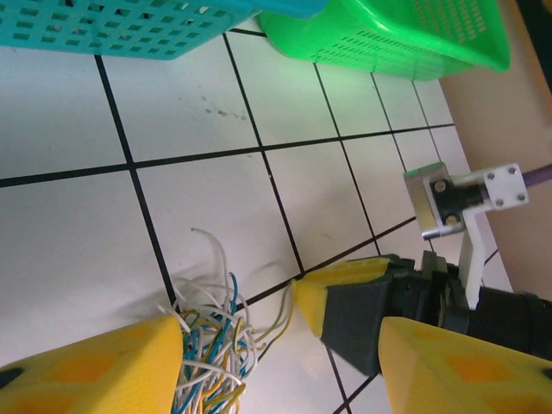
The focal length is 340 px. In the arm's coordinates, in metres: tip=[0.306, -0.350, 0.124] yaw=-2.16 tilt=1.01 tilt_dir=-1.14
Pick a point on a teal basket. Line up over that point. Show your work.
Teal basket: at (152, 29)
Spot straight below the gripper: (138, 330)
Gap right in the image ~ -0.029 m (measured in the arm's xy plane; from this camera angle, the point appears right of the landing spot)
Gap up in the image ~ 0.144 m
Image right, in the arm's axes = (cos(yaw), sin(yaw)) = (cos(-2.16), sin(-2.16)) = (-0.556, -0.831)
Image up, in the arm's axes = (-sin(yaw), cos(yaw)) = (0.831, -0.556)
Move = gap right * image right + gap up * image up = -0.029 * (-0.556, -0.831) + 0.144 * (0.831, -0.556) = (0.136, -0.056) m
New position = tip + move = (0.306, -0.350) + (0.136, -0.056) = (0.442, -0.406) m
Distance to move = sqrt(0.136**2 + (-0.056)**2) = 0.147 m
Lined up before moving (within 0.02 m)? 0.147 >= 0.02, so no
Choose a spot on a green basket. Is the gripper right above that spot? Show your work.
Green basket: at (415, 39)
Spot straight below the gripper: (138, 330)
Gap right in the image ~ 0.139 m
Gap up in the image ~ 0.204 m
Image right, in the arm's axes = (cos(yaw), sin(yaw)) = (cos(-2.16), sin(-2.16)) = (-0.556, -0.831)
Image up, in the arm's axes = (-sin(yaw), cos(yaw)) = (0.831, -0.556)
Move = gap right * image right + gap up * image up = 0.139 * (-0.556, -0.831) + 0.204 * (0.831, -0.556) = (0.092, -0.229) m
New position = tip + move = (0.306, -0.350) + (0.092, -0.229) = (0.398, -0.579) m
Distance to move = sqrt(0.092**2 + (-0.229)**2) = 0.247 m
Lined up (within 0.02 m)? 0.247 >= 0.02, so no
